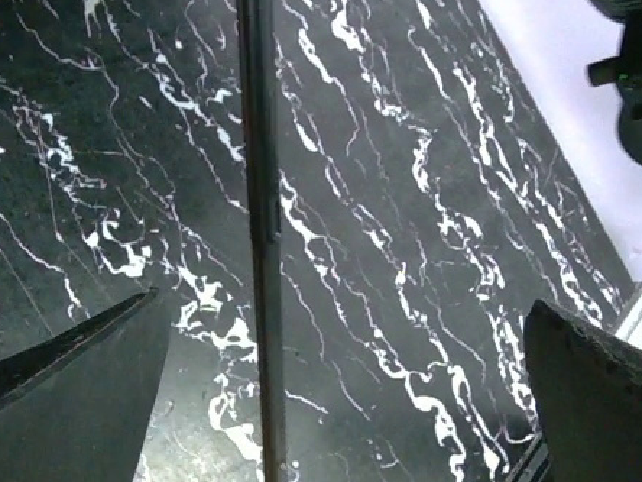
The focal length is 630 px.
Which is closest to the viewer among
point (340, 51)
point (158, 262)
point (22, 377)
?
point (22, 377)

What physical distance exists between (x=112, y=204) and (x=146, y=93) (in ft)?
0.291

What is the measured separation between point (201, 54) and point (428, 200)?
0.239 m

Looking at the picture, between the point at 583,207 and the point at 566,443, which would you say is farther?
the point at 583,207

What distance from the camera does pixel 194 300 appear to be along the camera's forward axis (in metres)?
0.421

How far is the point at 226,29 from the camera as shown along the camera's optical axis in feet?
1.637

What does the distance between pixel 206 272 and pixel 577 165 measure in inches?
20.14

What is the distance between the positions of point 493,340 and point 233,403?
271 millimetres

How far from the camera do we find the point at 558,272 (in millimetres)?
665

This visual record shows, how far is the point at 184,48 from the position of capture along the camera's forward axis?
1.546 ft

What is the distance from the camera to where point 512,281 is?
24.19 inches

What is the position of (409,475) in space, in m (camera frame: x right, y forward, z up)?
(0.069, 0.480, -0.180)

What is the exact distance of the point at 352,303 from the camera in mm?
494

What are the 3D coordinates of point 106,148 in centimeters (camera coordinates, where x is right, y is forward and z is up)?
(-14.0, 41.4, 6.1)

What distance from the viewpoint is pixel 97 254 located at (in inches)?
15.44

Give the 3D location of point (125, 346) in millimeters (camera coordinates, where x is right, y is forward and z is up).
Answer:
(-38, 123, -20)

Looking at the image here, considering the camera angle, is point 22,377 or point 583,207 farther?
point 583,207

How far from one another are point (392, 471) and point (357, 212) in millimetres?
206

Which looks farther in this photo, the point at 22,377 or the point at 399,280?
the point at 399,280

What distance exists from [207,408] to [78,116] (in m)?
0.206

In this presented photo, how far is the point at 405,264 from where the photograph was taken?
539 mm

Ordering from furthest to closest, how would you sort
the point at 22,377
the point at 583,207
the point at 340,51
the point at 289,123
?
the point at 583,207
the point at 340,51
the point at 289,123
the point at 22,377

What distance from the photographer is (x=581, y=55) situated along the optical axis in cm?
70.1
